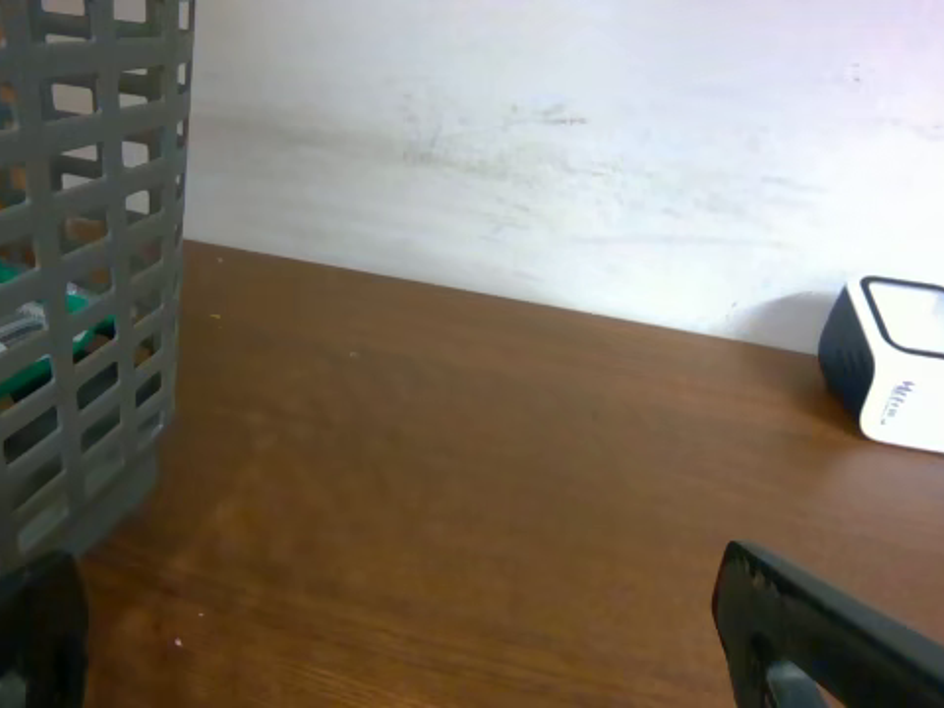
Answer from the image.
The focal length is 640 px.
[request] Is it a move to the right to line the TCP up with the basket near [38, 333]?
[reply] no
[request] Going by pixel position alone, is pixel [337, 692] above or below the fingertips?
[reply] below
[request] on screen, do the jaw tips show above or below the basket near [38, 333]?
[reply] below
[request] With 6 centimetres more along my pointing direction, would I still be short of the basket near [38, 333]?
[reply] yes
